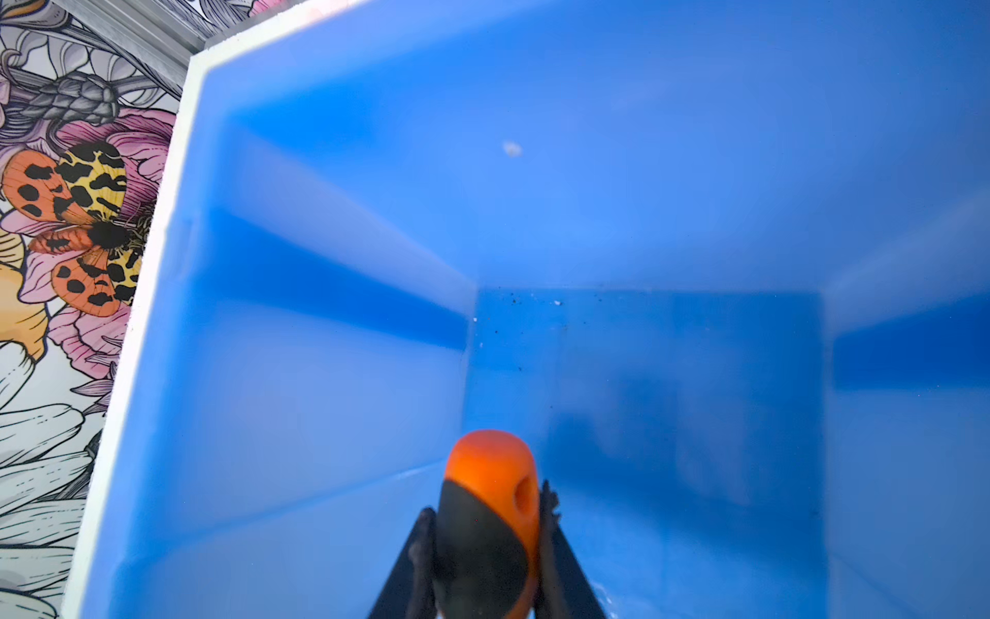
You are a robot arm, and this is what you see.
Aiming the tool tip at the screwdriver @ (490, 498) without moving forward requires 0.2cm to the right and 2.4cm up.
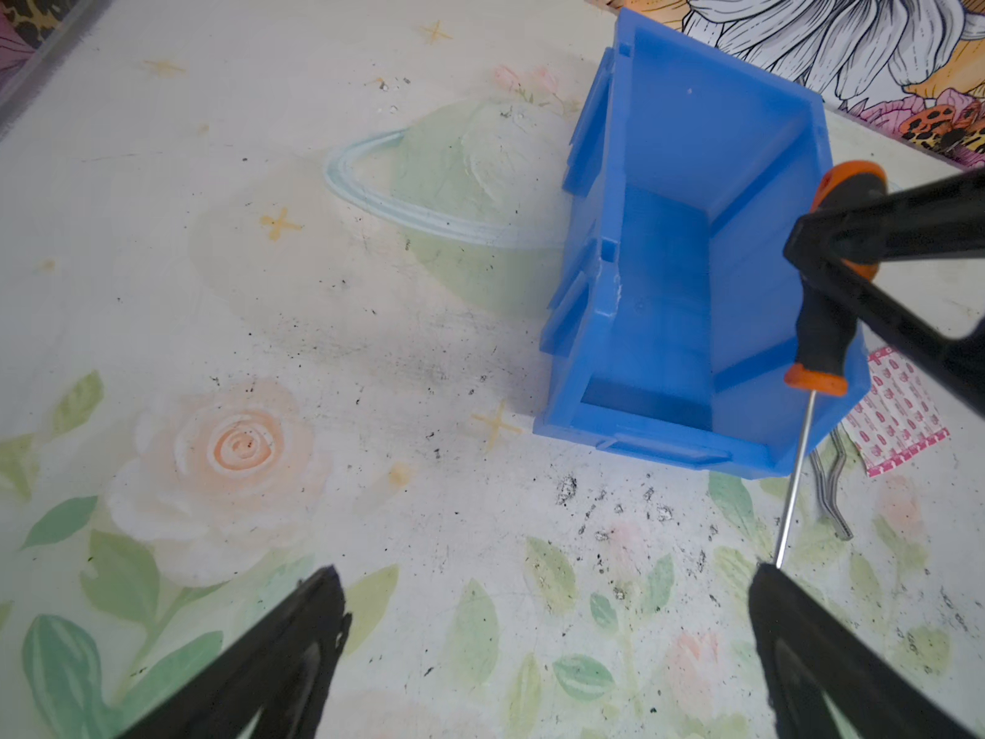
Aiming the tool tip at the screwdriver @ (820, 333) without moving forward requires 10.8cm to the right and 2.3cm up.
